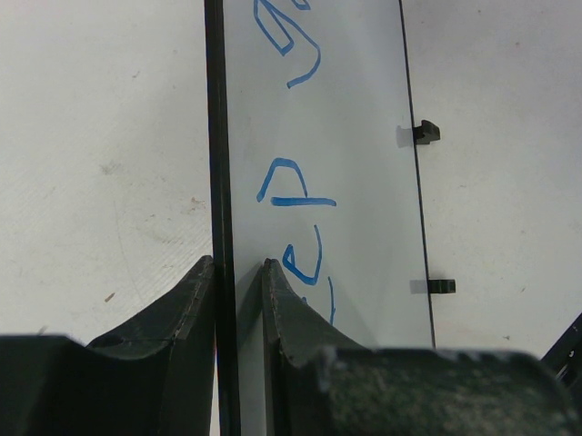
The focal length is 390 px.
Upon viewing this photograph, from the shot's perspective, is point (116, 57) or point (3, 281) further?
point (116, 57)

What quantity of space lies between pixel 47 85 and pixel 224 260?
377 millimetres

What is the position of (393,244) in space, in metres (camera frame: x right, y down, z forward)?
(0.076, 0.020, 0.303)

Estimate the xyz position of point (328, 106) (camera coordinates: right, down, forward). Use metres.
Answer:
(0.020, -0.062, 0.222)

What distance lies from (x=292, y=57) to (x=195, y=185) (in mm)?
228

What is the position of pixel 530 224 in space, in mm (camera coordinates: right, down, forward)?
(241, 7, 420)

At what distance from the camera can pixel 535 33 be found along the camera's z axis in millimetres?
446

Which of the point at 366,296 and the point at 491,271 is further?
the point at 491,271

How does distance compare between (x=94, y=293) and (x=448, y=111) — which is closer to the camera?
(x=94, y=293)

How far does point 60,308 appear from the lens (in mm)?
362

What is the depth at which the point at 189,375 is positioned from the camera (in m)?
0.071

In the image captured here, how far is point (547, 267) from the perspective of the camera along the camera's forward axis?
41.6 cm

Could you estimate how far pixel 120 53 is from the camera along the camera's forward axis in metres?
0.398

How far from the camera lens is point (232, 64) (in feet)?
0.477

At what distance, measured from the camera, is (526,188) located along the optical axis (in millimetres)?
424

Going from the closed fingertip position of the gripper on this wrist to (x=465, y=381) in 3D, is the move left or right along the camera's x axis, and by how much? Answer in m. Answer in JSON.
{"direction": "right", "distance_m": 0.034}

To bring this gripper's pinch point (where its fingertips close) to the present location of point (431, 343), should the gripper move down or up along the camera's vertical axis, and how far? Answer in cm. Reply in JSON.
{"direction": "down", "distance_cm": 9.9}

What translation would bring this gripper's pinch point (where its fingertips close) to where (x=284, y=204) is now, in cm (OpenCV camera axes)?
(1.6, -2.4, 2.0)

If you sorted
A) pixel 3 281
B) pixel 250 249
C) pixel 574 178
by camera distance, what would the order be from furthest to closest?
pixel 574 178 > pixel 3 281 > pixel 250 249

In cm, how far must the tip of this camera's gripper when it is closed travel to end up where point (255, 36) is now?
9.5

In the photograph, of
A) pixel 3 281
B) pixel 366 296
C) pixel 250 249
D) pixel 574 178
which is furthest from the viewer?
pixel 574 178

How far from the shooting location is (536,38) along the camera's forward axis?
0.445 m

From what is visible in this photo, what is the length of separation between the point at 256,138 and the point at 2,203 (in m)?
0.349

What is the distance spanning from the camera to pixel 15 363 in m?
0.031

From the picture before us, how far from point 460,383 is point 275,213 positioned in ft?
0.429

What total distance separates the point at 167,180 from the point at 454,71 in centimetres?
32.0

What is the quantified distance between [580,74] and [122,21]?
489 millimetres
